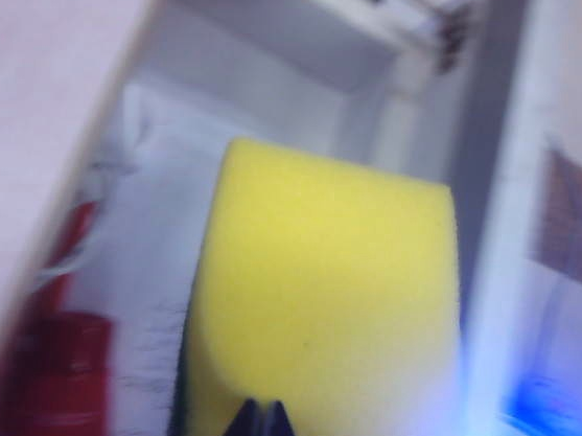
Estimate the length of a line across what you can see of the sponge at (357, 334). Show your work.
Actual span ≈ 6.5 cm
Edge pixels: (190, 300), (456, 354)
Span in pixels = √((456 - 190)² + (354 - 300)²) = 271 px
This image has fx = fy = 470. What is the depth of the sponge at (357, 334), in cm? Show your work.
Distance from the camera = focal length × actual span / span in pixels = 470 × 6.5 / 271 = 11.3 cm
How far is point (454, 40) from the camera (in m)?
0.256
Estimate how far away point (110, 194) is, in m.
0.239
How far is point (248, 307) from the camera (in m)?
0.104
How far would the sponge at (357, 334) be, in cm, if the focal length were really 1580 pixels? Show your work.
Distance from the camera = focal length × actual span / span in pixels = 1580 × 6.5 / 271 = 37.9 cm
